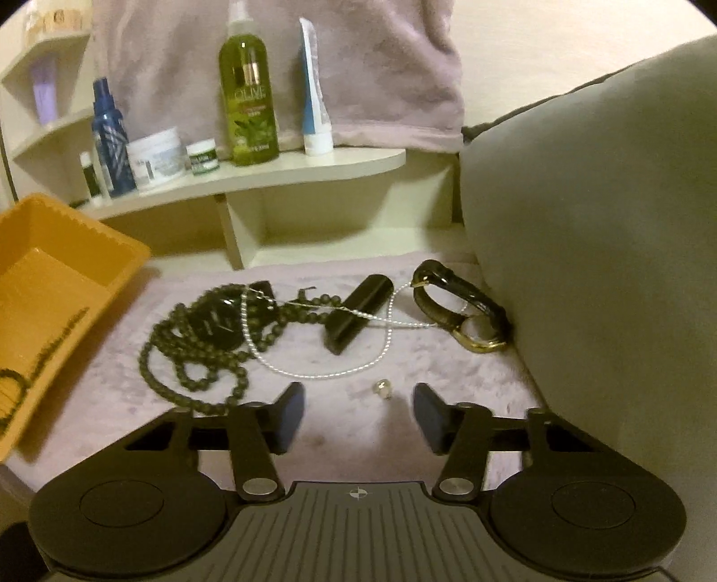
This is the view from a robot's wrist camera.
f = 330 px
Check the photo: how much farther is the spot at (x=246, y=272) than the spot at (x=326, y=439)? Reply in plain English.
Answer: My estimate is 5.7 in.
Check the photo: how much farther is the spot at (x=408, y=140) than the spot at (x=116, y=355)? Reply in plain English.
Answer: My estimate is 2.5 in.
Check the photo: how much farther is the spot at (x=258, y=108) than the spot at (x=545, y=335)? Reply in plain English.
Answer: My estimate is 3.7 in.
please estimate depth for the spot at (x=335, y=44)
Reply in plain English.
Answer: The spot at (x=335, y=44) sits about 9.9 in away.
How far would I have to move to get from the spot at (x=408, y=140) to the spot at (x=246, y=272) in a straight line? Reply in plain English.
Answer: About 8.1 in apart.
